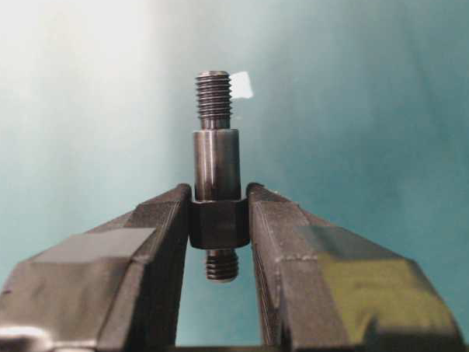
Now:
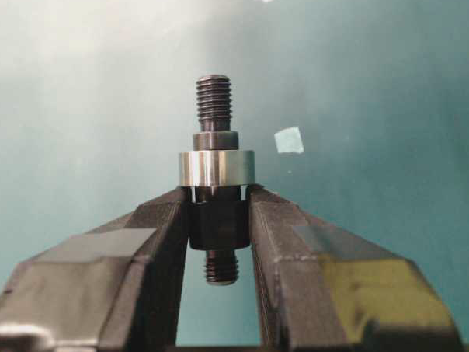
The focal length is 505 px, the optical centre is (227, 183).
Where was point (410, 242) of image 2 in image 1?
[356, 185]
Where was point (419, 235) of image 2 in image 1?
[365, 177]
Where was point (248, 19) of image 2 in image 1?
out of view
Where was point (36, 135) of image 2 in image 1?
out of view
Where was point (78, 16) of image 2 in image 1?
out of view
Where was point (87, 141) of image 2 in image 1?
[27, 96]
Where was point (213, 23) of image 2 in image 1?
out of view
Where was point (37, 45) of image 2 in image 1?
out of view
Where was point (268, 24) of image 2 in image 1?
out of view
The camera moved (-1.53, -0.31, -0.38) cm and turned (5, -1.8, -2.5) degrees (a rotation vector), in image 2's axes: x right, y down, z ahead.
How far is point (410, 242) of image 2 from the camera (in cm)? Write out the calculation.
Match in image 1: (356, 185)
Lens distortion: small
Corrected for the turn = (356, 185) rotated by (-5, 1.8, 2.5) degrees = (373, 235)
Parallax in x = 373 - 410 = -37 px
Pixels from centre = 373 - 227 = 146 px
Depth = (focal length * move right - pixels from centre * move ahead) / parallax = (505 * (-1.53) - 146 * (-0.38)) / (-37) = (-772.65 - (-55.48)) / (-37) = -717.17 / (-37) = 19.4 cm
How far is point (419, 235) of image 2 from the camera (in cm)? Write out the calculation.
Match in image 1: (365, 177)
Lens distortion: small
Corrected for the turn = (365, 177) rotated by (-5, 1.8, 2.5) degrees = (382, 228)
Parallax in x = 382 - 419 = -37 px
Pixels from centre = 382 - 227 = 155 px
Depth = (focal length * move right - pixels from centre * move ahead) / parallax = (505 * (-1.53) - 155 * (-0.38)) / (-37) = (-772.65 - (-58.9)) / (-37) = -713.75 / (-37) = 19.3 cm
